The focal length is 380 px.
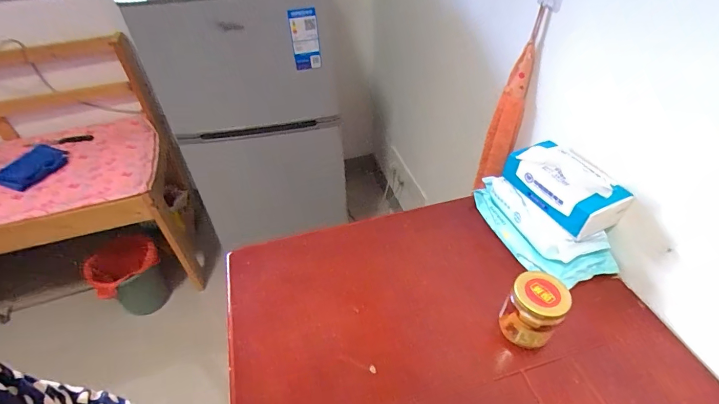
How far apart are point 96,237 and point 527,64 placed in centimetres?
141.7

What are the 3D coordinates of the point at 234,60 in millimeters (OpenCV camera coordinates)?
(-348, -396, 1050)

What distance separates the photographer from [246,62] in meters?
1.082

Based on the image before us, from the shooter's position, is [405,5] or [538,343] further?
[405,5]

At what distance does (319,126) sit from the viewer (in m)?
1.121

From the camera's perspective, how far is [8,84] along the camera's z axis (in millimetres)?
1266

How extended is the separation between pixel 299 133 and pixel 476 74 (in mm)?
718

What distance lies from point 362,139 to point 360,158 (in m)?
0.095

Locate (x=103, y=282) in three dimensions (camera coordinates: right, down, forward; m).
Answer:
(-0.845, 0.266, 1.245)

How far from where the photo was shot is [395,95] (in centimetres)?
148.4

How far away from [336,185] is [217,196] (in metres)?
0.418

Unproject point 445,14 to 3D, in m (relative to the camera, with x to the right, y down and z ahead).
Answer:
(0.270, -0.589, 1.179)

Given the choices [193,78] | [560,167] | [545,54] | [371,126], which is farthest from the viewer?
[371,126]

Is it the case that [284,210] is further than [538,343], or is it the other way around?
[284,210]

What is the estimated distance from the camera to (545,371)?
0.489 meters

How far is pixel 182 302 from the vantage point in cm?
146.4

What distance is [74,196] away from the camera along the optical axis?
1.117 m

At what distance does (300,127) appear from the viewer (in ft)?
3.638

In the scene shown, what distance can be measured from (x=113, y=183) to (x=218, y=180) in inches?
11.97

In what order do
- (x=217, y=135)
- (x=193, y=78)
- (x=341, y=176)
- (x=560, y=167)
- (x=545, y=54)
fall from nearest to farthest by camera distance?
1. (x=560, y=167)
2. (x=545, y=54)
3. (x=217, y=135)
4. (x=193, y=78)
5. (x=341, y=176)

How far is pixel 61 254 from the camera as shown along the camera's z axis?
49.64 inches

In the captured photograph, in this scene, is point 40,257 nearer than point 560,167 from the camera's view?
No

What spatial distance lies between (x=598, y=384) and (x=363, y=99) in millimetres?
1229
